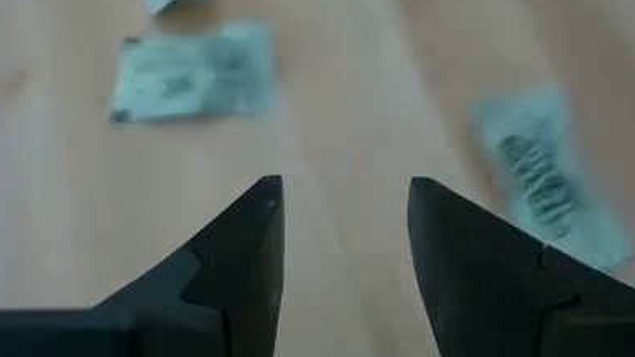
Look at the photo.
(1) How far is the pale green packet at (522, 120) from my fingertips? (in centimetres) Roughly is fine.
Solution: 9 centimeters in a straight line.
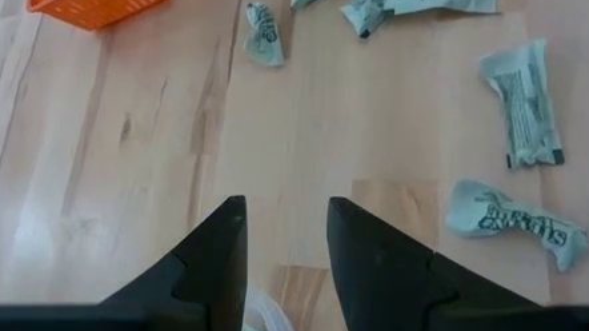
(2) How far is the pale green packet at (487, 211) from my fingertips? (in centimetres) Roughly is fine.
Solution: 13 centimeters in a straight line.
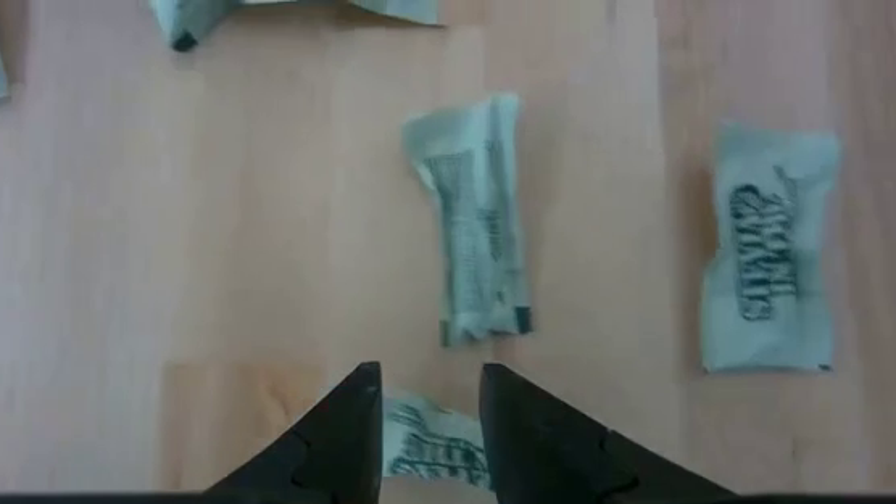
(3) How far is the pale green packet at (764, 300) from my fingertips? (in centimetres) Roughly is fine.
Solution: 8 centimeters in a straight line.
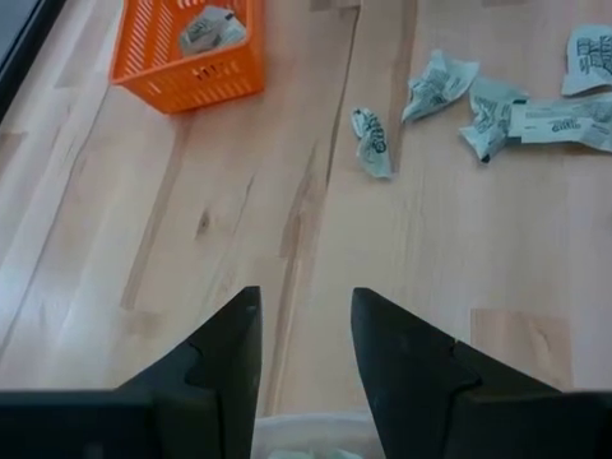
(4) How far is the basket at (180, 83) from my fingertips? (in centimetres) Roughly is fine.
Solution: 24 centimeters in a straight line.
